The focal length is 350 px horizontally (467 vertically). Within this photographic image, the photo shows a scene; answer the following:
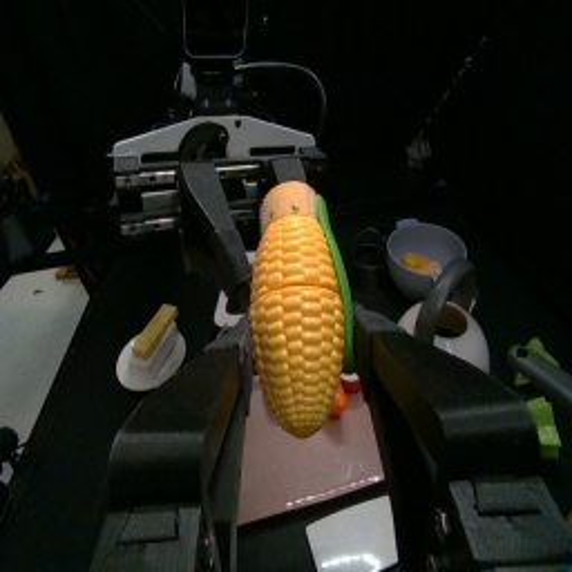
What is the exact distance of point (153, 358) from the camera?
48.2 cm

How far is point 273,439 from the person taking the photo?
41.4 cm

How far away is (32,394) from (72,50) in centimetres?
104.5

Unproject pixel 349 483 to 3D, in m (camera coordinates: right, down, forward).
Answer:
(0.066, 0.159, 0.372)

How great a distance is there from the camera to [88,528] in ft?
1.197

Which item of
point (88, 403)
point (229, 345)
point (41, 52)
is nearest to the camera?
point (229, 345)

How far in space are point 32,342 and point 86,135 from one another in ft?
3.533

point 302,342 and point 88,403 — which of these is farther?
point 88,403

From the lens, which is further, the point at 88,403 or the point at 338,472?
the point at 88,403

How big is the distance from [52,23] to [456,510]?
0.827 m

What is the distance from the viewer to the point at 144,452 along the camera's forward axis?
72mm

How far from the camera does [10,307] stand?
1.655 m

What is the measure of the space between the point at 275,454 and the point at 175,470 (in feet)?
1.149

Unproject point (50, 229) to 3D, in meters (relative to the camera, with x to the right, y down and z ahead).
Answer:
(-0.503, -0.088, 0.736)

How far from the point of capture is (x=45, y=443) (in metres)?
0.438

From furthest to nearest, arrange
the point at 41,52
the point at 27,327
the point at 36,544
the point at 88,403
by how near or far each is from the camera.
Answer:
1. the point at 27,327
2. the point at 41,52
3. the point at 88,403
4. the point at 36,544

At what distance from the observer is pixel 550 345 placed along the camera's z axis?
0.485 m

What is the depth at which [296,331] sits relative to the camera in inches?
4.72

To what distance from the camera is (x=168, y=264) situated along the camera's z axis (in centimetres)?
70.2

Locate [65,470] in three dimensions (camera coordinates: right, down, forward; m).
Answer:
(-0.263, 0.165, 0.411)

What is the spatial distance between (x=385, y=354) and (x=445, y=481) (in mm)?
34

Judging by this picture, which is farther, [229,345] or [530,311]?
[530,311]

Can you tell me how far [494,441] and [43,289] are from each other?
2088mm
